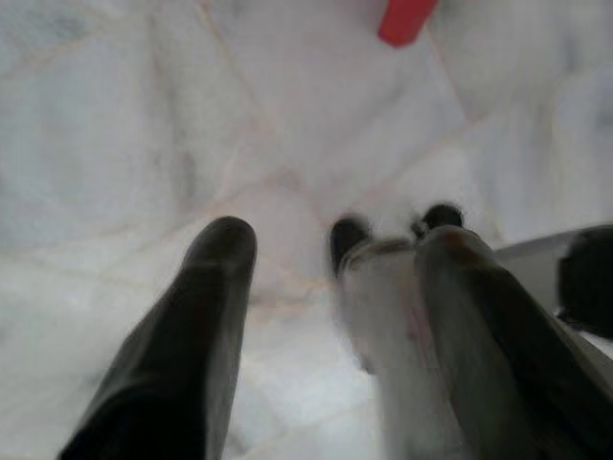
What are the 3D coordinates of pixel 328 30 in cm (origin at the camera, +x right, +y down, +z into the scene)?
(2.9, -30.4, 58.5)

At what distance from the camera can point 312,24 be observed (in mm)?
583

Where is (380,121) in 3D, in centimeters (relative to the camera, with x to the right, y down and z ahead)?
(11.2, -17.1, 60.7)

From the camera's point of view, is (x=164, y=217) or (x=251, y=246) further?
(x=164, y=217)

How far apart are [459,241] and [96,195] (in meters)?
0.615

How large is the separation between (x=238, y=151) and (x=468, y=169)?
37.0 centimetres

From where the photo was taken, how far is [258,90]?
58.7 cm

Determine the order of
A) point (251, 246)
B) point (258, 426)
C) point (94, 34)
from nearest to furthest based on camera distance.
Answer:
point (251, 246), point (94, 34), point (258, 426)

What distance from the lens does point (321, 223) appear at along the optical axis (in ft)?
2.020

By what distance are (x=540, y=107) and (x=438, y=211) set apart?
24.4 cm

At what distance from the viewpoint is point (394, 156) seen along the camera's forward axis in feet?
2.017

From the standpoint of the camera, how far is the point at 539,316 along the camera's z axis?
0.217 feet

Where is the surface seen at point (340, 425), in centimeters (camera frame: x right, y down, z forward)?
(5.3, 32.9, 65.6)

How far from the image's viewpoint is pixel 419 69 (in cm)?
60.4

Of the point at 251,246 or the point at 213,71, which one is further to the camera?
the point at 213,71

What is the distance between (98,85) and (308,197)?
1.162 ft

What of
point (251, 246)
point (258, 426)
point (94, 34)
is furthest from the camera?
point (258, 426)

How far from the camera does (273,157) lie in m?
0.600

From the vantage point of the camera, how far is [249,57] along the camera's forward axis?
0.582m

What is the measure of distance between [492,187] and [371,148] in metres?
0.214

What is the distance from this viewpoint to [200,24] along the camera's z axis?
0.572 meters

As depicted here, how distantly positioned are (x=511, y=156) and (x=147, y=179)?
582 millimetres

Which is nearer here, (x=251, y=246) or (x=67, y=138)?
(x=251, y=246)
